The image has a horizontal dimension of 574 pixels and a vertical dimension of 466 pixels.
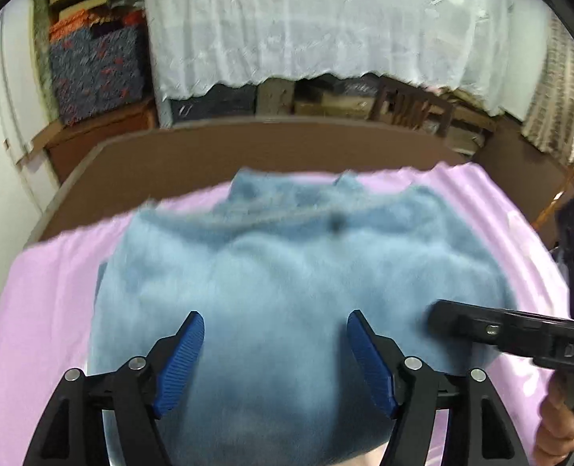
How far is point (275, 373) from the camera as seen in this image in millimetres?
116

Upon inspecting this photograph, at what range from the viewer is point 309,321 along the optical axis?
0.454 ft

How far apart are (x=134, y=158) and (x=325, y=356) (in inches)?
16.21

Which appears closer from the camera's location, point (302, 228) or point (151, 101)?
point (302, 228)

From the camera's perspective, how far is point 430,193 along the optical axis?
24.2 centimetres

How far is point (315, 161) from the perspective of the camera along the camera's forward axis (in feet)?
1.181

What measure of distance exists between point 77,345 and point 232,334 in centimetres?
15.3

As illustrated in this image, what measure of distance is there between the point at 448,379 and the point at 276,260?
127 mm

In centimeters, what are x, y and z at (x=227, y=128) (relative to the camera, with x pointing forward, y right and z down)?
(42.7, -11.2, -20.1)

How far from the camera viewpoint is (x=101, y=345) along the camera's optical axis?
4.08 inches

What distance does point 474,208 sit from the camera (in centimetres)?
31.6

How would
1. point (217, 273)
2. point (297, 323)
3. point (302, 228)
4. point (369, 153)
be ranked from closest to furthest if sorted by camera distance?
1. point (297, 323)
2. point (217, 273)
3. point (302, 228)
4. point (369, 153)

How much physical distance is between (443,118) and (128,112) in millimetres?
1238

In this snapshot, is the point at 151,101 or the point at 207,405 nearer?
the point at 207,405

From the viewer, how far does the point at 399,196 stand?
233mm

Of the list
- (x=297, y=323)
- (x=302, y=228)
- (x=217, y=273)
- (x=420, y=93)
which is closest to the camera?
(x=297, y=323)

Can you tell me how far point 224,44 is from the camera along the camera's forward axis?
0.676 metres

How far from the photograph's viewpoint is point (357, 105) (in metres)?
1.009

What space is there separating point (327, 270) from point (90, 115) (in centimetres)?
132.2

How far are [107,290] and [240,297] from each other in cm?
9.4

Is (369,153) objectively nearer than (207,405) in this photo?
No

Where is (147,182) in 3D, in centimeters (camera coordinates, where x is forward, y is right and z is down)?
(30.0, -19.5, -7.5)

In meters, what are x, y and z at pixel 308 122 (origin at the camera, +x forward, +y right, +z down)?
(0.476, 0.047, -0.234)
